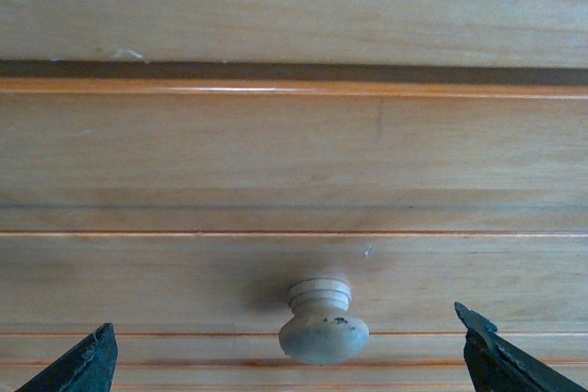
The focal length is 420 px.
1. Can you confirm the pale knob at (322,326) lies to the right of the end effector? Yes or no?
yes
